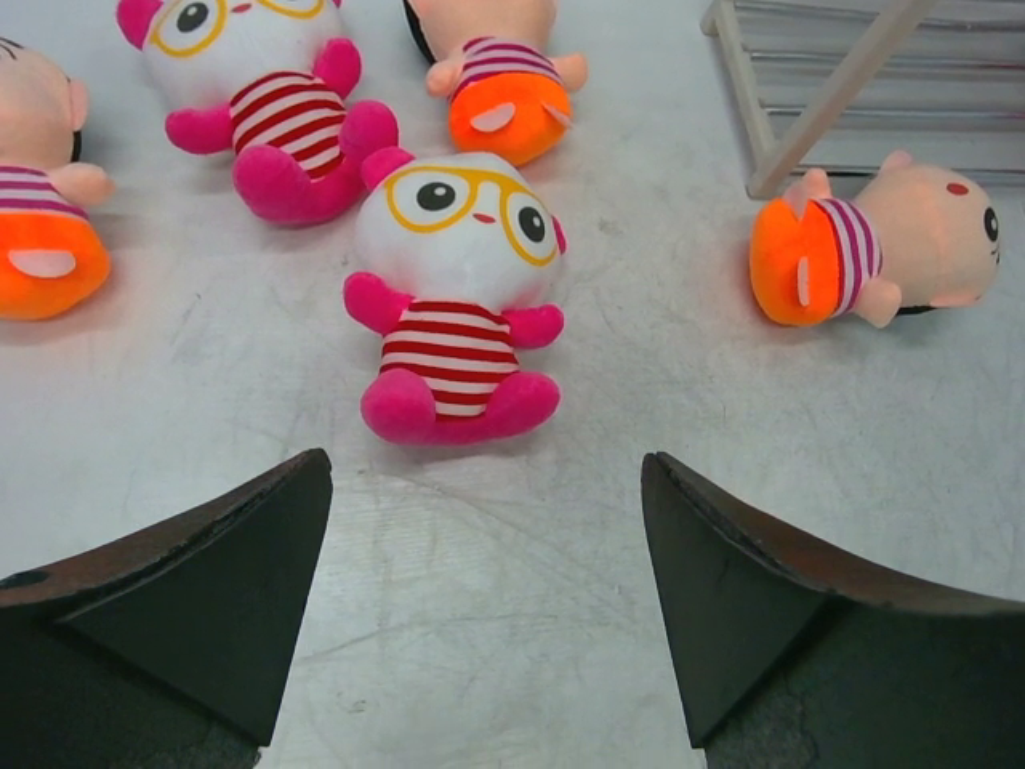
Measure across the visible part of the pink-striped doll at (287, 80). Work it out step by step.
Actual span ≈ 13.3 cm
Endpoints: (168, 136), (356, 49)
Apparent span = √((356 − 168)² + (136 − 49)²) = 207 px
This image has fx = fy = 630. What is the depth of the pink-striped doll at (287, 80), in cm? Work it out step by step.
Distance from the camera = focal length × actual span ÷ apparent span = 630 × 13.3 ÷ 207 = 40.5 cm
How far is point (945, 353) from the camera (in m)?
0.477
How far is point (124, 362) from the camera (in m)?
0.383
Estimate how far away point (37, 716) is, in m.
0.060
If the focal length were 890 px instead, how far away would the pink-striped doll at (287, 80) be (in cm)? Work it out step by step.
Distance from the camera = focal length × actual span ÷ apparent span = 890 × 13.3 ÷ 207 = 57.2 cm
